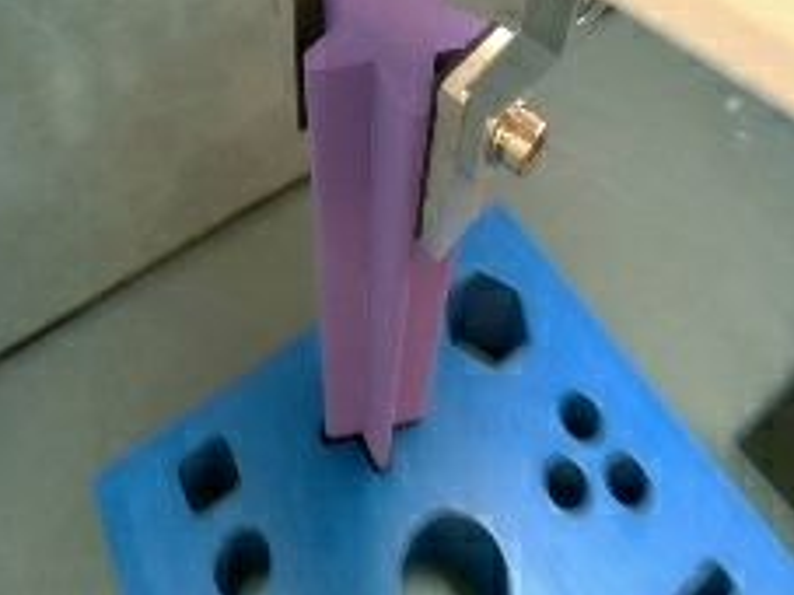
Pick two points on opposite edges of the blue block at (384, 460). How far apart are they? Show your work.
True span ≈ 25.2 cm
Edge pixels: (120, 460), (708, 460)
Span in the image = 708 − 120 = 588 px
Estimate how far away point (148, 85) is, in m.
0.325
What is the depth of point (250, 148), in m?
0.353
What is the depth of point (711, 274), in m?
0.345
